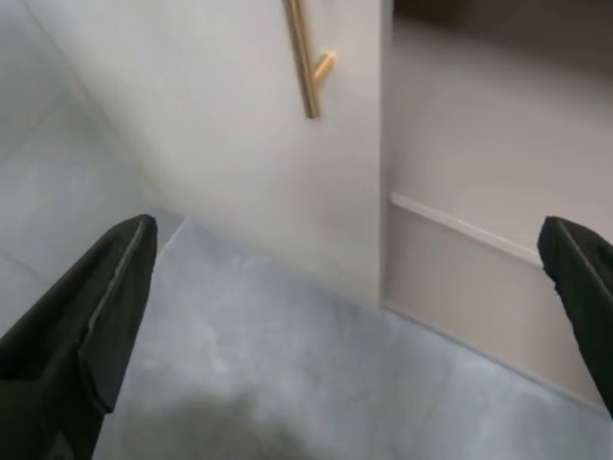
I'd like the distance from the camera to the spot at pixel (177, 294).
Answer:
91.6 cm.
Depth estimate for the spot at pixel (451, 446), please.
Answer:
72.3 cm.
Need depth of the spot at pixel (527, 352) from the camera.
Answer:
69.4 cm.
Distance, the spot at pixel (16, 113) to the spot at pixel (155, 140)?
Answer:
16.4 cm.
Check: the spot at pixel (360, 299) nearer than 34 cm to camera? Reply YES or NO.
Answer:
NO.
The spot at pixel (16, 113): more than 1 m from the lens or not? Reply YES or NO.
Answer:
NO.
